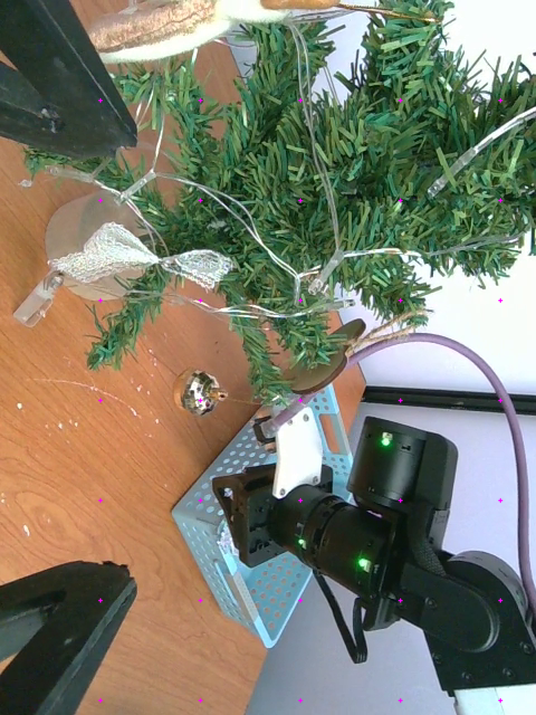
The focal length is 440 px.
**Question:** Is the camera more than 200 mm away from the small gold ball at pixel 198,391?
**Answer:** yep

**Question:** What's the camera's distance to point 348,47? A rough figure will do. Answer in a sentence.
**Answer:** It's roughly 549 mm from the lens.

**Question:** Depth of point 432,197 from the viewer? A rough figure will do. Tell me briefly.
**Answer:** 206 mm.

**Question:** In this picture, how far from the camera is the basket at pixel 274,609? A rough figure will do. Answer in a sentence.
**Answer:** I'd estimate 561 mm.

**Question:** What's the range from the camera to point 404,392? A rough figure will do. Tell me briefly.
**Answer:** Estimated at 977 mm.

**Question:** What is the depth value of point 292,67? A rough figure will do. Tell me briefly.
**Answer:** 230 mm or so.

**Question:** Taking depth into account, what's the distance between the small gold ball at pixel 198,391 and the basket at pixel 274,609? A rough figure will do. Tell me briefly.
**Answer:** About 380 mm apart.

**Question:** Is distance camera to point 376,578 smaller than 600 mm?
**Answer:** yep

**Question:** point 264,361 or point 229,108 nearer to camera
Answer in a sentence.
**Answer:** The closer one is point 229,108.

